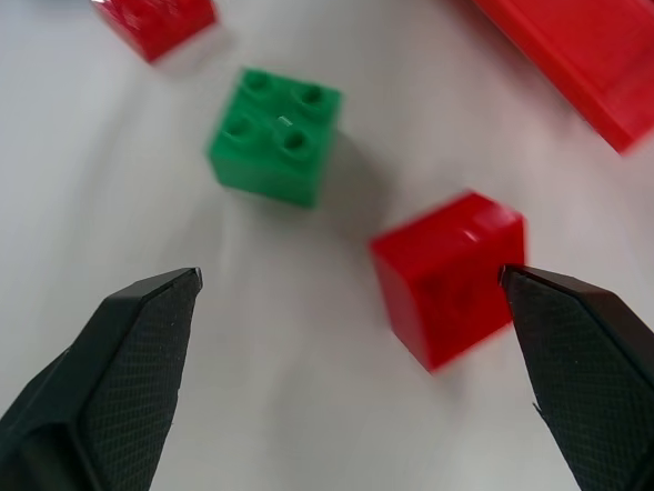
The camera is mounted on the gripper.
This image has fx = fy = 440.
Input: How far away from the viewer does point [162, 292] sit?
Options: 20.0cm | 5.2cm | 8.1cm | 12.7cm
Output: 8.1cm
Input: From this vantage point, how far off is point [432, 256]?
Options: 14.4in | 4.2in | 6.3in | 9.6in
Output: 4.2in
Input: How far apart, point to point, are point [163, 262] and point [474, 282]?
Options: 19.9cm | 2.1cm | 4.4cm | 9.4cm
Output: 9.4cm
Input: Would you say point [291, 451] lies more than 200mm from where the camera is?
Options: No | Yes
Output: No
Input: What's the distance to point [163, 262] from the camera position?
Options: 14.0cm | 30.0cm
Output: 14.0cm
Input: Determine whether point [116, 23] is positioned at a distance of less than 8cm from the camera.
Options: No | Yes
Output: No
